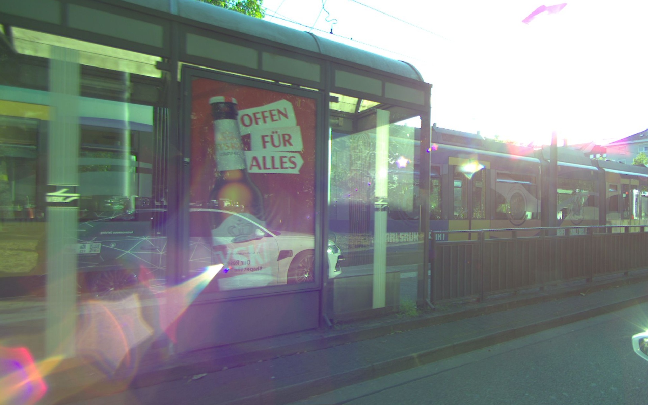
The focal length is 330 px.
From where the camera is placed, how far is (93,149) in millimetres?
2376

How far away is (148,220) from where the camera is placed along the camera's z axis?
16.0ft

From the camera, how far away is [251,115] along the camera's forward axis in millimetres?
2930

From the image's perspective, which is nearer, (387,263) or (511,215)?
(387,263)

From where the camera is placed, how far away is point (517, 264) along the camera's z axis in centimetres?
490

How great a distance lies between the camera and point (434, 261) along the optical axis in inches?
160

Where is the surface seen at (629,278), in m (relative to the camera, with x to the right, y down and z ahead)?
(5.79, 1.36, 6.36)

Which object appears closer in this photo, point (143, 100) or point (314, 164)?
point (314, 164)

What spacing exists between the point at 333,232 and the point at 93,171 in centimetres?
455

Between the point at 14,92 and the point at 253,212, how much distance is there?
12.2 feet

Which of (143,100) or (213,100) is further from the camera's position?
(143,100)

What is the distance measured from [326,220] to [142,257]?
10.5 ft

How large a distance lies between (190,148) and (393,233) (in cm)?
517

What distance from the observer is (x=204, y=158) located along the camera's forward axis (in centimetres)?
273

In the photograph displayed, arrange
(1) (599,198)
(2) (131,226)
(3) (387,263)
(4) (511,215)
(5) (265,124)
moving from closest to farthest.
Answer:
1. (5) (265,124)
2. (2) (131,226)
3. (3) (387,263)
4. (4) (511,215)
5. (1) (599,198)

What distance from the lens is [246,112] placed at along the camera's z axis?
9.60 ft

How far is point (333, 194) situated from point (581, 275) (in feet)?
14.9

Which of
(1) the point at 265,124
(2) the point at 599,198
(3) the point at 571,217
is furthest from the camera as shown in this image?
(2) the point at 599,198

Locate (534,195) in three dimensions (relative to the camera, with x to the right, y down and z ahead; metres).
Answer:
(6.02, -0.27, 9.63)

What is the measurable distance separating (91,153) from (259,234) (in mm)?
1374

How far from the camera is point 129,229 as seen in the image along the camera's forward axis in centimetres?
482

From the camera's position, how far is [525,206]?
936cm

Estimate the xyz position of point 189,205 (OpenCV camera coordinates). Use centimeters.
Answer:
(-112, 0, 270)
